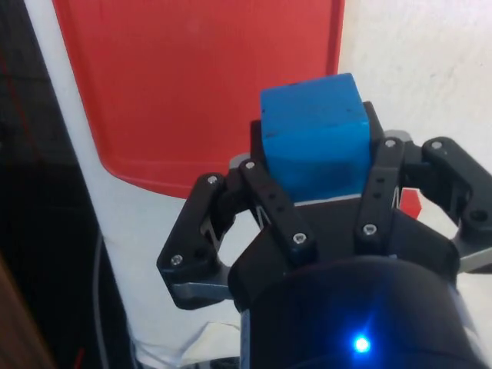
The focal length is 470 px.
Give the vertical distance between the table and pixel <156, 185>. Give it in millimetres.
27

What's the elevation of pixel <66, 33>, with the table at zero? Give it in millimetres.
16

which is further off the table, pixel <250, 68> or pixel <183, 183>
pixel <183, 183>

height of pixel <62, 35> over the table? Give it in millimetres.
18

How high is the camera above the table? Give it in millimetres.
435

